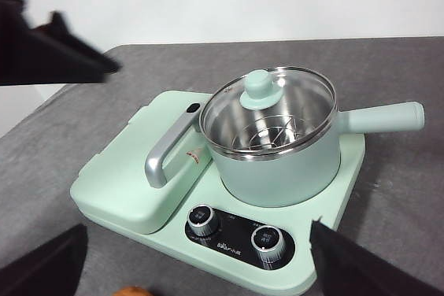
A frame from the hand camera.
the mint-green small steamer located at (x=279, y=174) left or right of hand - Right
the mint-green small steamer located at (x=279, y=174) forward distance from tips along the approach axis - 23.6 cm
